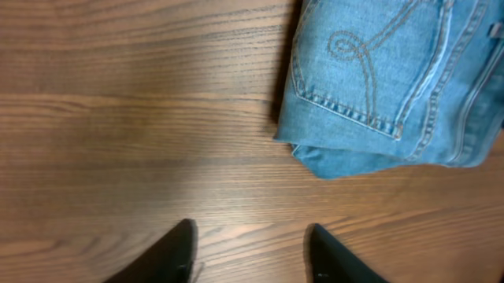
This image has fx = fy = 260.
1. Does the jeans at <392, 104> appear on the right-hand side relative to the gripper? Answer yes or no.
yes
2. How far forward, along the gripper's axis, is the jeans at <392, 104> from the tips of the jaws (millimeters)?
166
